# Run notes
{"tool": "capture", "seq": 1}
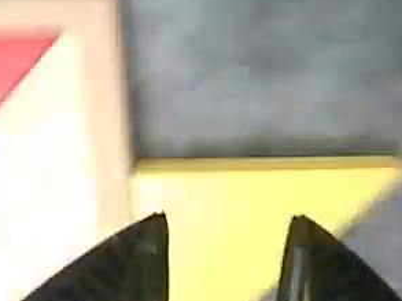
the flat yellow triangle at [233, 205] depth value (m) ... 0.160
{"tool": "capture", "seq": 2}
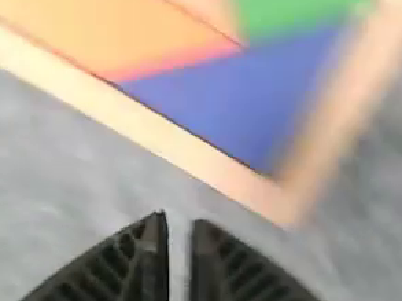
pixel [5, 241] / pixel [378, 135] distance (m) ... 0.108
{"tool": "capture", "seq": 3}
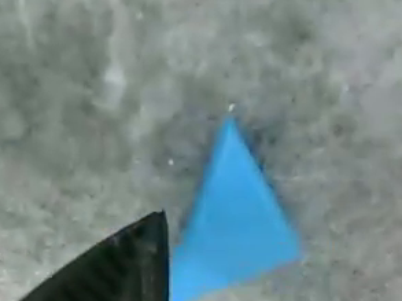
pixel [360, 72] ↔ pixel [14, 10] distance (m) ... 0.075
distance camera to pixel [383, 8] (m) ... 0.128
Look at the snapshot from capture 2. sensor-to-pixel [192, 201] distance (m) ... 0.175
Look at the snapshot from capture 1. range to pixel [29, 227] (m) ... 0.171
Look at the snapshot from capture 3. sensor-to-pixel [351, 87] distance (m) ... 0.134
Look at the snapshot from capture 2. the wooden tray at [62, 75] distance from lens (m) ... 0.162
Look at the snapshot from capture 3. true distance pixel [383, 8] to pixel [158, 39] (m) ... 0.047
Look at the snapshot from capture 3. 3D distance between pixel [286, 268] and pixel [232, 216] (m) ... 0.023
